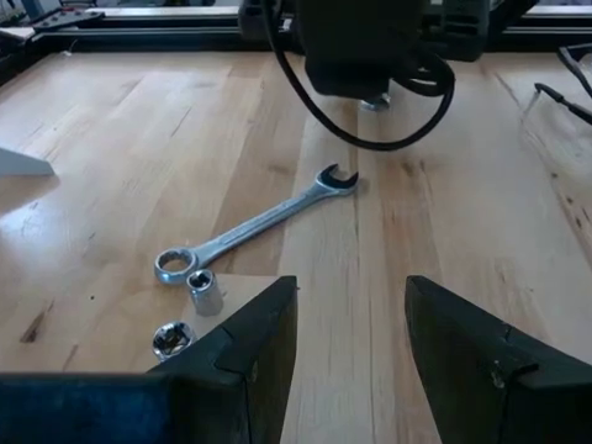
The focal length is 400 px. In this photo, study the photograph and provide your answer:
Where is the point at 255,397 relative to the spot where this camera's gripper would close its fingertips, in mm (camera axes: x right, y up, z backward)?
(-23, -8, 46)

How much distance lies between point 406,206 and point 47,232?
22.1 centimetres

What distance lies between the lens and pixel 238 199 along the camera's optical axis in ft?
0.868

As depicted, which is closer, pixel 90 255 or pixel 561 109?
pixel 90 255

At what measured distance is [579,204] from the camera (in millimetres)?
240

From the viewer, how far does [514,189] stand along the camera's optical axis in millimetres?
255

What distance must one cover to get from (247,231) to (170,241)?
4.6 cm

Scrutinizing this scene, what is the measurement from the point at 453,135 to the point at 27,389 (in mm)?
320

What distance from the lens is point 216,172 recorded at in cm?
28.9

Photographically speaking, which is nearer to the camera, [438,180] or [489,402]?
[489,402]

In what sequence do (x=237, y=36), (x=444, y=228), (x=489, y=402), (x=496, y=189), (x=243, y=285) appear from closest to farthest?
(x=489, y=402)
(x=243, y=285)
(x=444, y=228)
(x=496, y=189)
(x=237, y=36)

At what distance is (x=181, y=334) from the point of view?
16.3cm

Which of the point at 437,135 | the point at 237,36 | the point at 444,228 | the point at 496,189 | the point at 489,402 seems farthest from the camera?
the point at 237,36

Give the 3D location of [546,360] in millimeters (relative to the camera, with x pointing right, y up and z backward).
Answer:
(40, -22, -60)

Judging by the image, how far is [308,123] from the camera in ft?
1.085

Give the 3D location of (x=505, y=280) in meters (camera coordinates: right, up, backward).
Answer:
(0.109, -0.031, -0.202)

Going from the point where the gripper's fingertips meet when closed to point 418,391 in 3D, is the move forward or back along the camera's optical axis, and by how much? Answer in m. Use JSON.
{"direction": "forward", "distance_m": 0.054}

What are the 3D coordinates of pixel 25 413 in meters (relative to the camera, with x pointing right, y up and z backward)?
(-0.025, -0.017, -0.037)

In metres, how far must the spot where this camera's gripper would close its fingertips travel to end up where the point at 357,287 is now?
0.098

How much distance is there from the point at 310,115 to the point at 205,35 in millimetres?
203

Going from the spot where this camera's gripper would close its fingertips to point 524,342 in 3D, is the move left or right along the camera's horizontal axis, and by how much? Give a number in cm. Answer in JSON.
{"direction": "right", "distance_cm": 2.3}

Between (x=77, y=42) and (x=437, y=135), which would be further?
(x=77, y=42)

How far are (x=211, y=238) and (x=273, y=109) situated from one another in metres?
0.160

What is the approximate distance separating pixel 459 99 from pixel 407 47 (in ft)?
0.614

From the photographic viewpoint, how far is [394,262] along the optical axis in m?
0.216

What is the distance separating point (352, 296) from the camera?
20.1 centimetres

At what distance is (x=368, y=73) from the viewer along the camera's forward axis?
0.771ft
